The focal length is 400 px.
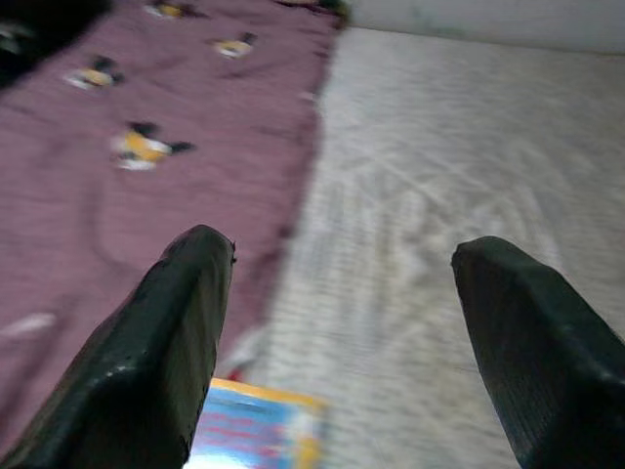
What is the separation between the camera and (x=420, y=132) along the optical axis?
2.647 feet

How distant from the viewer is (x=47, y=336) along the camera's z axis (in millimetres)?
373

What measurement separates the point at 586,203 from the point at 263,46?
77.9 cm

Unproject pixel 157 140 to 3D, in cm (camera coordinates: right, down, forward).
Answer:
(-26.8, -15.9, 69.4)

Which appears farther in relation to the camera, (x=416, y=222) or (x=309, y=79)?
(x=309, y=79)

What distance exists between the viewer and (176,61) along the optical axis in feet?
3.008

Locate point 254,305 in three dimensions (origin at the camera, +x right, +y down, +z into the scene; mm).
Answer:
(-65, 84, 453)

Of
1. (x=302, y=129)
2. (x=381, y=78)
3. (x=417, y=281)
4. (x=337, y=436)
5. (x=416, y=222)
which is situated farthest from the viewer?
(x=381, y=78)

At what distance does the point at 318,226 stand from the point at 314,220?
0.013 meters

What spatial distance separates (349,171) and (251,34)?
22.38 inches

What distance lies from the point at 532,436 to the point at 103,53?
1099mm

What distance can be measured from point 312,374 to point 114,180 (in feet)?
1.377

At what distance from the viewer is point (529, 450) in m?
0.069

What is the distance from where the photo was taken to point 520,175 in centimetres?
72.0

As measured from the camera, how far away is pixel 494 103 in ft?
3.040

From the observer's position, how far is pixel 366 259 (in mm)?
550

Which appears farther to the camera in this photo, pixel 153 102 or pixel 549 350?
pixel 153 102

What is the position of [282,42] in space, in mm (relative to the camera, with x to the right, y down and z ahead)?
(-73, -476, 1003)

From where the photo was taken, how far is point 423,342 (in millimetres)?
462

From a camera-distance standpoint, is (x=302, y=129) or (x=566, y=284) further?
(x=302, y=129)

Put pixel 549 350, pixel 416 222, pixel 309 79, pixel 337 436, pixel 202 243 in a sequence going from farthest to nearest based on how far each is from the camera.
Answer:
pixel 309 79
pixel 416 222
pixel 337 436
pixel 202 243
pixel 549 350

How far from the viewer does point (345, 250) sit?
560 millimetres

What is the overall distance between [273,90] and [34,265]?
0.553 m
